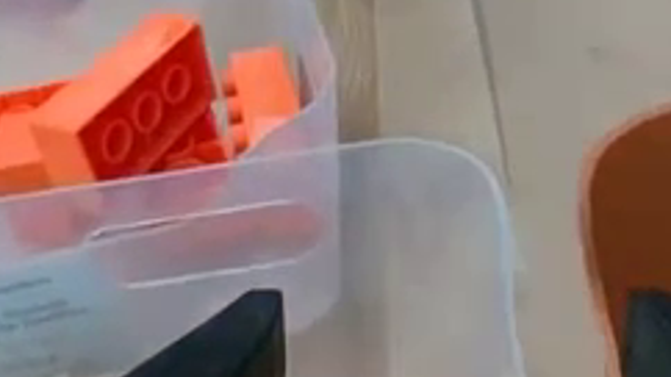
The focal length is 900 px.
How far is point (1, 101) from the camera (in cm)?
33.2
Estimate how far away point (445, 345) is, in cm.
25.5
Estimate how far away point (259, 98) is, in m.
0.295
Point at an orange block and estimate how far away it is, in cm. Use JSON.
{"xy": [112, 123], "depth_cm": 26.8}
